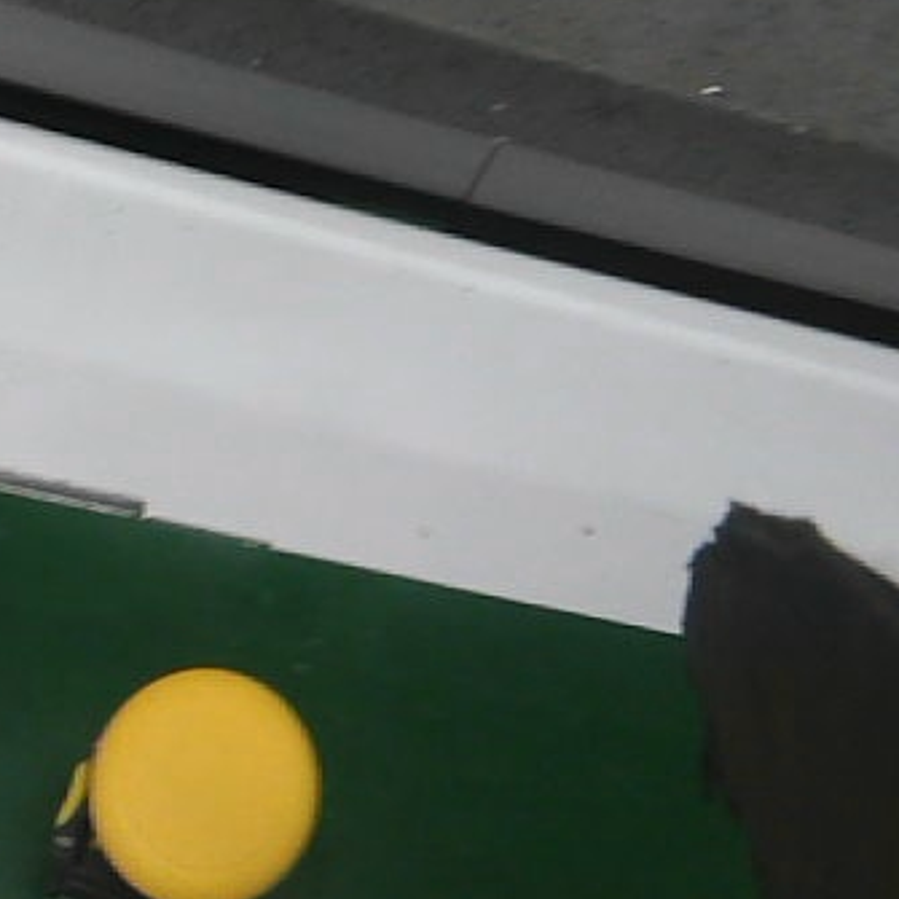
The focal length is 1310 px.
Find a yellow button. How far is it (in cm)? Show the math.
Position in the image: (207, 784)
Opposite edges: (92, 790), (320, 790)
Size in the image = 320 - 92 = 228 px
Real size: about 4.1 cm
Distance = focal length * real size / size in the image = 1310 * 4.1 / 228 = 23.6 cm
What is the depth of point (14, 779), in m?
0.279
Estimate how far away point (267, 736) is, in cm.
23.8
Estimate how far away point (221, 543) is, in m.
0.314
